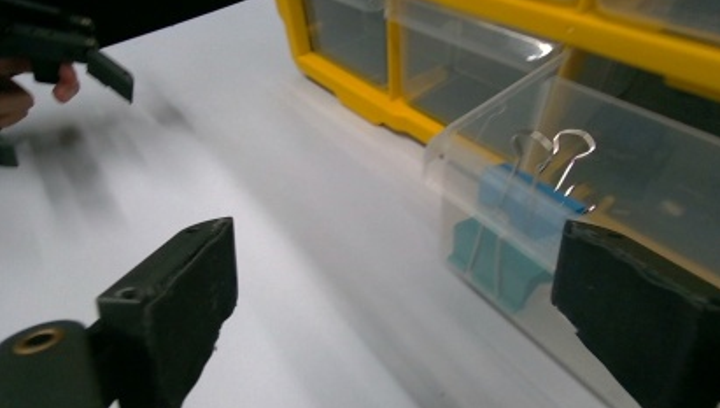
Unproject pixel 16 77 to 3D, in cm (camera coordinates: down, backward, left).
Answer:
(-14.2, -42.4, 38.7)

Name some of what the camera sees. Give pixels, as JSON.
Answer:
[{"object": "clear drawer", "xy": [566, 172]}]

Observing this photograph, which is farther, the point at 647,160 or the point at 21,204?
the point at 21,204

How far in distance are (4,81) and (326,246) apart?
29.1cm

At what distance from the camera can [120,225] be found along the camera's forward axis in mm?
268

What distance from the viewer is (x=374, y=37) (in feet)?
0.919

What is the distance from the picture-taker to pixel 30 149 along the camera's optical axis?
0.338m

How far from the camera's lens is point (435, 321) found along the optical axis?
0.659 feet

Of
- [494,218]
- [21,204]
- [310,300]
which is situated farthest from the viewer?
[21,204]

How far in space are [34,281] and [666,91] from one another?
0.368 m

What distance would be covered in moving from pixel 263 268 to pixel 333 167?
9.7 centimetres

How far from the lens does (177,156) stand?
1.036 ft

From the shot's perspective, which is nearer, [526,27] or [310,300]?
[526,27]

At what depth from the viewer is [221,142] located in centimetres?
32.3

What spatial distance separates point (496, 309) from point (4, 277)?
309 mm

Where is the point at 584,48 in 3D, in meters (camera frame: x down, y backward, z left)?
(-0.068, -0.165, -0.097)

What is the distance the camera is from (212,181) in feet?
0.956

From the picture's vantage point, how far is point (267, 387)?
185 mm
